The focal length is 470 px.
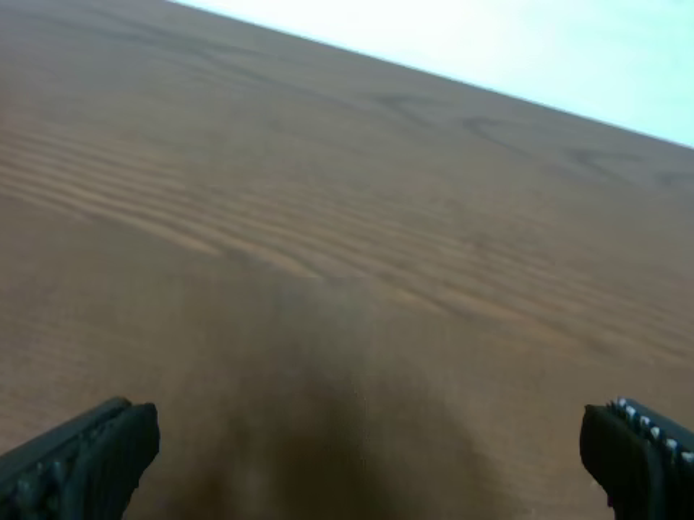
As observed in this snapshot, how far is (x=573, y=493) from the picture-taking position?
8.21 inches

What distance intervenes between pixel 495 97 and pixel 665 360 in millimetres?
340

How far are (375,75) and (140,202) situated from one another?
29.6 centimetres

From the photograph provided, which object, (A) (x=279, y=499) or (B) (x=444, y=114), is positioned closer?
(A) (x=279, y=499)

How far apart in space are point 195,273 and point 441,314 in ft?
0.459

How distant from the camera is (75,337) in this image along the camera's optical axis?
222 mm

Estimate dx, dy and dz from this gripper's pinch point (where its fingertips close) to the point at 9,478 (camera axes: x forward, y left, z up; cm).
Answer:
(-3.1, 5.0, 0.5)

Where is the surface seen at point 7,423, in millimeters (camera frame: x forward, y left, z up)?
(191, 133, -64)

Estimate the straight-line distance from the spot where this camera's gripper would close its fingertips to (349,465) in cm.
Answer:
11.9

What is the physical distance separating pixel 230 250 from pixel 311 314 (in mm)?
64

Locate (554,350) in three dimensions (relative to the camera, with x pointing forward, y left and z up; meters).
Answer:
(0.267, -0.121, -0.053)

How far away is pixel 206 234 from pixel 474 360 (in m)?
0.171

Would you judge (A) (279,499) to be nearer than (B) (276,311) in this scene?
Yes

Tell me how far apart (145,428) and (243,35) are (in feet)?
1.607

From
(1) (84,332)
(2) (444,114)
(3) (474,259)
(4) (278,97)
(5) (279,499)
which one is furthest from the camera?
(2) (444,114)

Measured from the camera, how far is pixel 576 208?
38.3 centimetres

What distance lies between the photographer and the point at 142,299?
24.3 centimetres

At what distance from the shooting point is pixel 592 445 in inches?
3.51

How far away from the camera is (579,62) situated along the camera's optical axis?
48.4 cm

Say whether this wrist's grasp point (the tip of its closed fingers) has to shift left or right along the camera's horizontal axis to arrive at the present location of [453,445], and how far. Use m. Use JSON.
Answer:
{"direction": "right", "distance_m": 0.045}

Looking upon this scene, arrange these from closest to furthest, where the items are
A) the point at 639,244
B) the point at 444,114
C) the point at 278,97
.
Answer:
1. the point at 639,244
2. the point at 278,97
3. the point at 444,114

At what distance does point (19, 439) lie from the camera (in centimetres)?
18.8

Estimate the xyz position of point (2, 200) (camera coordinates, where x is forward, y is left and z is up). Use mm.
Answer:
(273, 193, 34)

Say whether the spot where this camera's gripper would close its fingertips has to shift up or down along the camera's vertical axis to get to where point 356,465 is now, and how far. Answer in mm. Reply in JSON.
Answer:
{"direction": "down", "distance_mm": 55}

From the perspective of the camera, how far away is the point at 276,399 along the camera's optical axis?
0.713 ft

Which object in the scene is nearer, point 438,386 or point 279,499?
point 279,499

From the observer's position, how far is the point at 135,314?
0.775 ft
